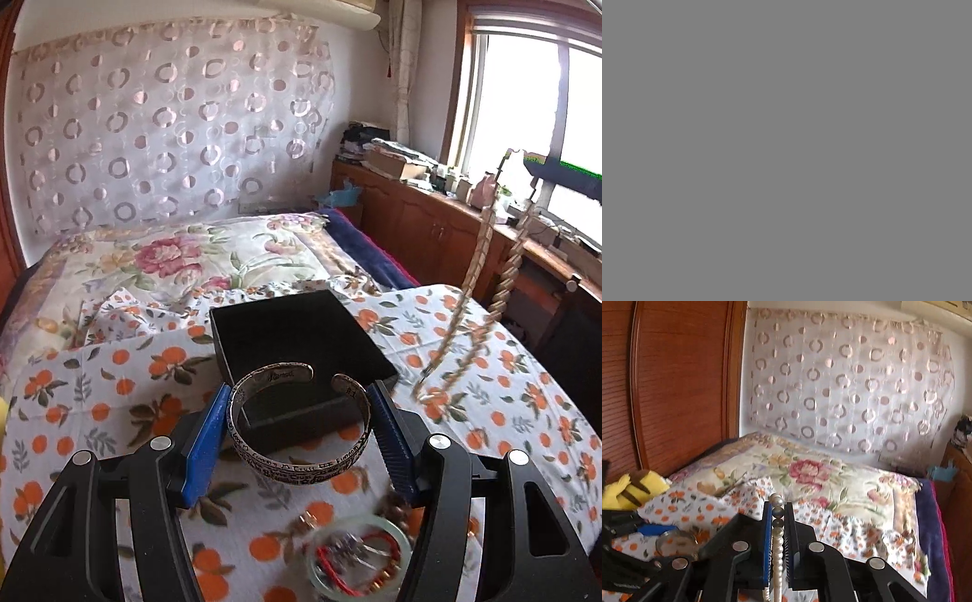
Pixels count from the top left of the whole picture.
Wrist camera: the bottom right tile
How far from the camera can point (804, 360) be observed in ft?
6.38

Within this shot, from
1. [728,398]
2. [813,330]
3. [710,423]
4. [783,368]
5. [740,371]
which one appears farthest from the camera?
[740,371]

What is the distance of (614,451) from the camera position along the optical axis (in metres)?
0.66

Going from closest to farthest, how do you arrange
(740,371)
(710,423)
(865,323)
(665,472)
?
(665,472), (710,423), (865,323), (740,371)

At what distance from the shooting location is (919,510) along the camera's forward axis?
2.994 ft

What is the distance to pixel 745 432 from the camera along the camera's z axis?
2.52 m

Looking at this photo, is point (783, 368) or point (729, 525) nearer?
point (729, 525)

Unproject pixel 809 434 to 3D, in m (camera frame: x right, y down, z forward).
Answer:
(0.263, -0.196, 2.208)

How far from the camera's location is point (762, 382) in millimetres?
2207

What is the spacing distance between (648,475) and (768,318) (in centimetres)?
212.1

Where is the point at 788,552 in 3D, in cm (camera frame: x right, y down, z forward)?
(0.1, 4.4, 7.7)

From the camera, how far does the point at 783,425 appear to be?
90.63 inches

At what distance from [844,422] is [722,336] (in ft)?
4.76

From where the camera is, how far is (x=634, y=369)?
24.88 inches

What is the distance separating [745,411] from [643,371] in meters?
1.75

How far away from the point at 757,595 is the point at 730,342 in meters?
1.44

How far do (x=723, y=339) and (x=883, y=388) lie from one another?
1525mm

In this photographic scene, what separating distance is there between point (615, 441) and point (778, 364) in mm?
1831

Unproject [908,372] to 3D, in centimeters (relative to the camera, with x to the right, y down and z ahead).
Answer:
(121.4, -79.5, 155.3)

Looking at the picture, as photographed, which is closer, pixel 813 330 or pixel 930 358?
pixel 930 358

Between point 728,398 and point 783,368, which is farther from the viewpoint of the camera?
point 783,368

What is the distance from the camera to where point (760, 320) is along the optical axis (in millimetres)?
1934

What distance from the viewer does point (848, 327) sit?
1641mm
